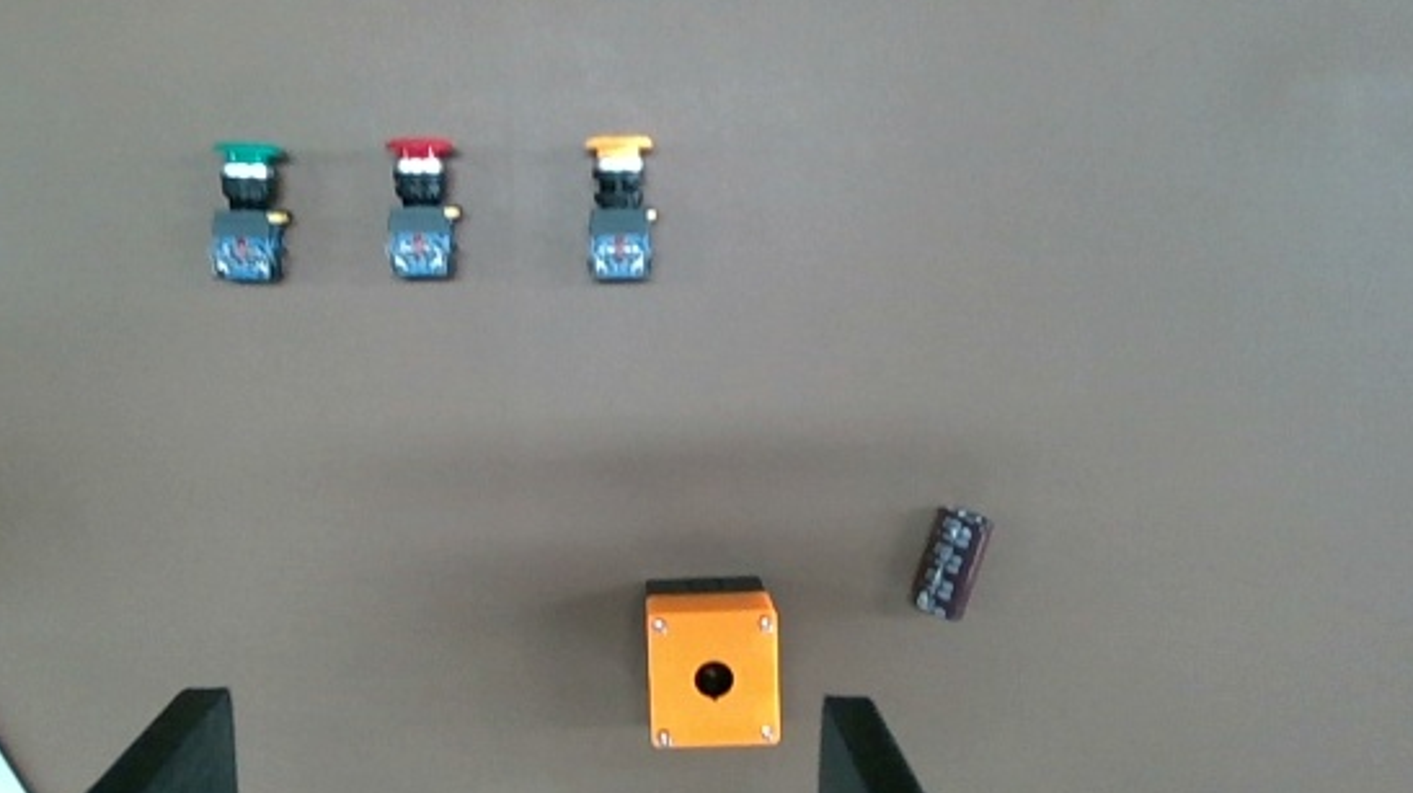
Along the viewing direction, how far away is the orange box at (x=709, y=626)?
0.556m.
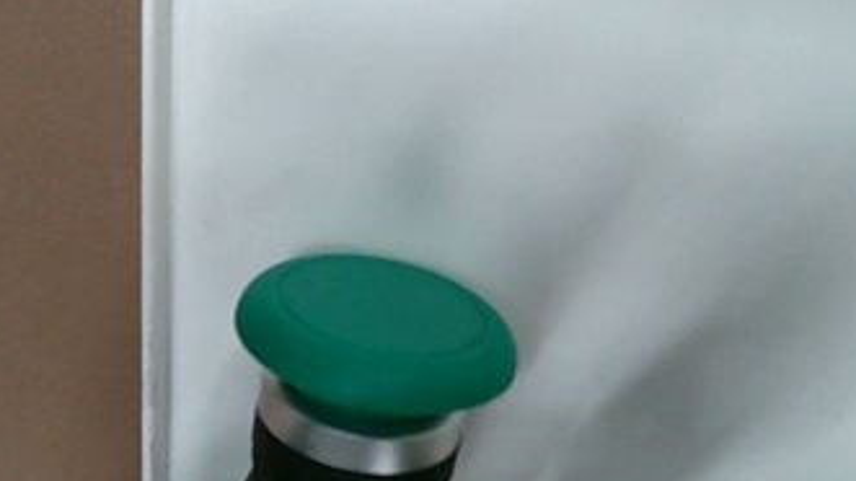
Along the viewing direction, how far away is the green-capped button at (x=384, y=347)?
0.142m.
